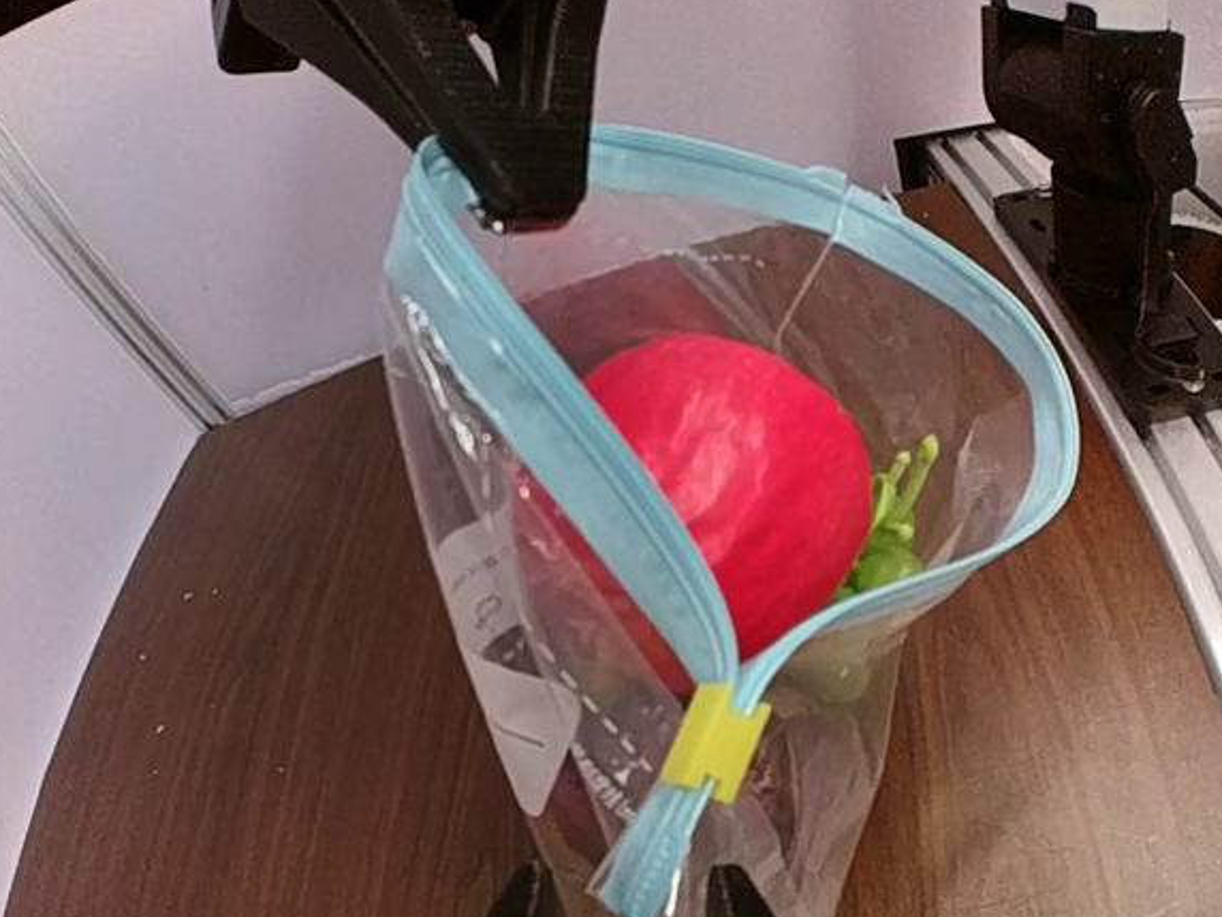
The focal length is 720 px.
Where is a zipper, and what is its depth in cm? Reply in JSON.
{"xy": [562, 447], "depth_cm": 8.8}
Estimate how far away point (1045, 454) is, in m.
0.144
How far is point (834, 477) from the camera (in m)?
0.146
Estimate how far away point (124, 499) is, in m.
0.565
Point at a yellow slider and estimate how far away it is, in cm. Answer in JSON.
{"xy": [716, 742], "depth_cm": 9.0}
